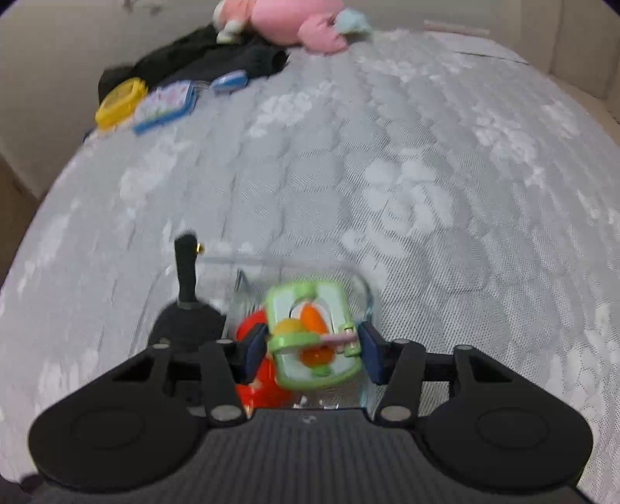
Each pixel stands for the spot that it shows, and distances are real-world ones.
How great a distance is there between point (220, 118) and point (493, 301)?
51.9 centimetres

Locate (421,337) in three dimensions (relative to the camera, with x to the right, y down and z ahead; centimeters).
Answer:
(9.5, 6.4, 23.0)

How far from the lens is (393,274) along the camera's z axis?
0.265 m

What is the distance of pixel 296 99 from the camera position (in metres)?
0.472

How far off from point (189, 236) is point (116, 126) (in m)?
0.639

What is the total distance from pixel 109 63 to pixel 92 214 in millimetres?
1072

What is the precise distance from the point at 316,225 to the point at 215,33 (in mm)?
867

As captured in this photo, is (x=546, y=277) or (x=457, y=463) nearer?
(x=457, y=463)

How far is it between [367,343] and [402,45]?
2.794 ft

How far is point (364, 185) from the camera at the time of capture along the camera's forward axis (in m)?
0.330

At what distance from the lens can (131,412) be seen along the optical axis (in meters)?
0.049

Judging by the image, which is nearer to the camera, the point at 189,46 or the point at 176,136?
the point at 176,136

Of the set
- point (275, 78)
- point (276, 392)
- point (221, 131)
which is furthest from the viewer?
point (275, 78)

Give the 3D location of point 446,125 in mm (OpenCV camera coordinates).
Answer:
(217, -218, 385)

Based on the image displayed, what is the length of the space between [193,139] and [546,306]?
56.6 centimetres

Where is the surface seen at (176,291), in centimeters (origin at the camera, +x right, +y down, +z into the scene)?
(-14.4, 3.1, 28.8)

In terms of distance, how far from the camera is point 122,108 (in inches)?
21.20

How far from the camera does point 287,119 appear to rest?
43.5 centimetres

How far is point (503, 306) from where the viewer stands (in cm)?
23.1

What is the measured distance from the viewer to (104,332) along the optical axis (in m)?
0.270

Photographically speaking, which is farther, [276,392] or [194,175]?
[194,175]

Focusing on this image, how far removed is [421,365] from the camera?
0.080 meters

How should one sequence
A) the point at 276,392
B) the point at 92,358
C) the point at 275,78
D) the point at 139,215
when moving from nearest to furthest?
the point at 276,392 < the point at 92,358 < the point at 139,215 < the point at 275,78
